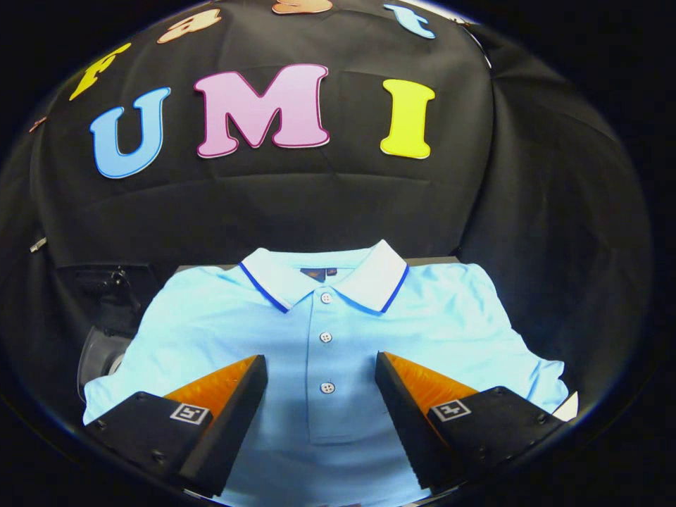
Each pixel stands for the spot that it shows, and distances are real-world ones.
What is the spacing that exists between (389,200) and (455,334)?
57.3 centimetres

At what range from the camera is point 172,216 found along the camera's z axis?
1.819 feet

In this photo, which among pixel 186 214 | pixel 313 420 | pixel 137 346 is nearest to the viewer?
pixel 313 420

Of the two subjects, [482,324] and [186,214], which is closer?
[482,324]

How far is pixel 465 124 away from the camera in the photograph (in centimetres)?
53.3

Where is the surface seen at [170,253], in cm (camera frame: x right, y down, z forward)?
(-54.5, -0.8, 61.3)

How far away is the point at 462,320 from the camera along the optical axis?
18.3cm

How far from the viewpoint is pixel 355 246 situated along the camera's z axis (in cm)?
75.2

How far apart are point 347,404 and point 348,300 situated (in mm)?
103

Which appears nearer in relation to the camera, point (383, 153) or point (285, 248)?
point (383, 153)

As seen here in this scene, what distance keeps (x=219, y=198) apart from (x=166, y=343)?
536 mm

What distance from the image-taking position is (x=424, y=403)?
0.08 meters

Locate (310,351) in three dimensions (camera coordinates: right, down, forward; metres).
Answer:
(-0.019, 0.084, 0.158)

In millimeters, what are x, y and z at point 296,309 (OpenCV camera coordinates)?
(-36, 56, 195)

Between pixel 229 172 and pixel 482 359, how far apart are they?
26.38 inches

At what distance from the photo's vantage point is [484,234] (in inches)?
27.33

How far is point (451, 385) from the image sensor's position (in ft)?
0.30

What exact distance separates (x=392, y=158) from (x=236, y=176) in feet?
1.43

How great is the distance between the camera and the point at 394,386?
0.10 meters

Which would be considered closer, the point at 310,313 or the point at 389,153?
the point at 310,313

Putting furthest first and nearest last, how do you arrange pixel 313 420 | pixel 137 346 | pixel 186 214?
pixel 186 214
pixel 137 346
pixel 313 420

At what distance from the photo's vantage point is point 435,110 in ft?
1.68

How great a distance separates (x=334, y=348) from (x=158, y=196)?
68.4 centimetres
